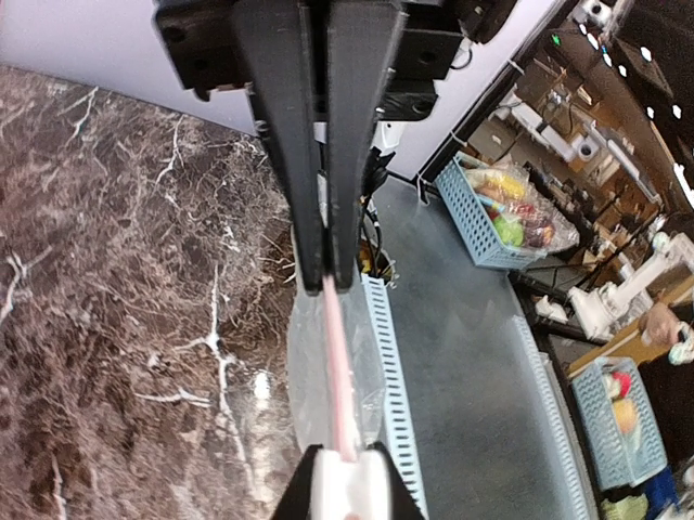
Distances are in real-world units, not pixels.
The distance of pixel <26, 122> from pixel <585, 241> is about 435.6 centimetres.
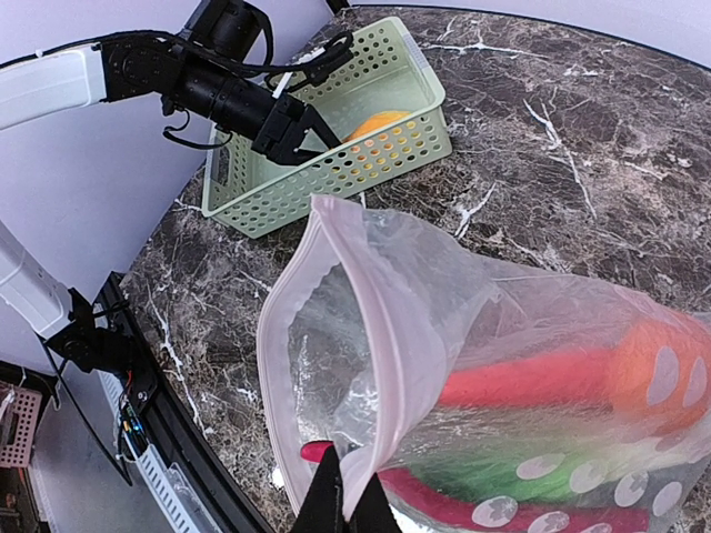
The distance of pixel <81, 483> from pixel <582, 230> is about 79.2 centimetres.
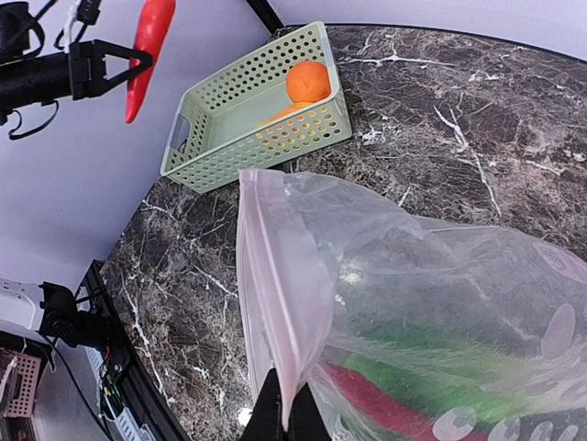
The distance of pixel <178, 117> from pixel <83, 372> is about 53.3 centimetres.
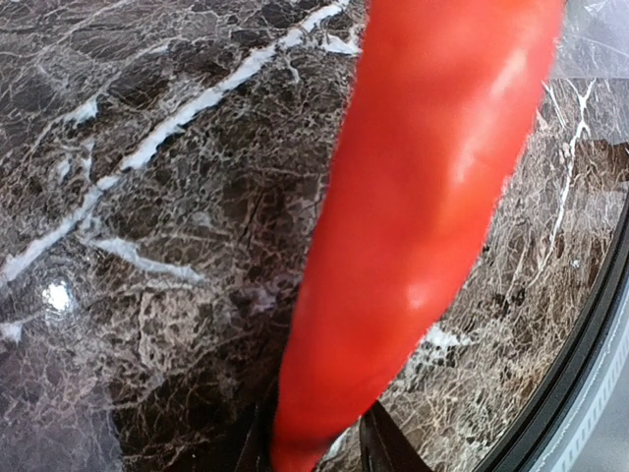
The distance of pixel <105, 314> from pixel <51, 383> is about 3.0 centimetres.
